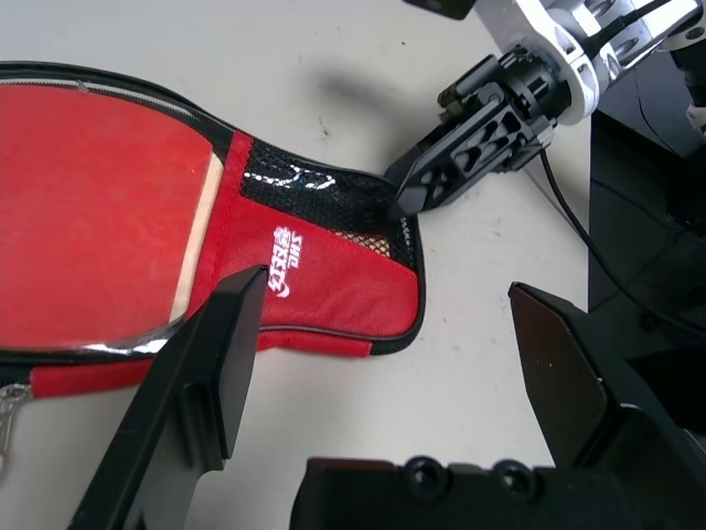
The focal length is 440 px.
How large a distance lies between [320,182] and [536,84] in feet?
0.437

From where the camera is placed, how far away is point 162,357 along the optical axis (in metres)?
0.083

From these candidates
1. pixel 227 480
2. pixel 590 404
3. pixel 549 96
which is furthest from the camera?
pixel 549 96

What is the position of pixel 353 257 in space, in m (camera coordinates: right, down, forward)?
(0.001, -0.006, 0.242)

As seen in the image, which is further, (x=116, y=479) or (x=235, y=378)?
(x=235, y=378)

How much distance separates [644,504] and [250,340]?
3.41 inches

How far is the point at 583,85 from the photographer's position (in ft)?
0.781

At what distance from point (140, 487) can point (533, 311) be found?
94 mm

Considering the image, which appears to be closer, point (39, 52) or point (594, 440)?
point (594, 440)

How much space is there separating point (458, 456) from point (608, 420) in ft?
0.494

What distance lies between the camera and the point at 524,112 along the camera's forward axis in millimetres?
242

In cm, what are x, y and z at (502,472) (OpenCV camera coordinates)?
(2.1, 2.9, 6.1)

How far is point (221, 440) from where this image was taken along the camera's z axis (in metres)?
0.087

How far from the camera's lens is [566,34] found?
235 millimetres

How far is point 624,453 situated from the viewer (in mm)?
80

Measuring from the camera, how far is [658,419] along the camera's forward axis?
74 millimetres

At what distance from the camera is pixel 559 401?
0.097 m
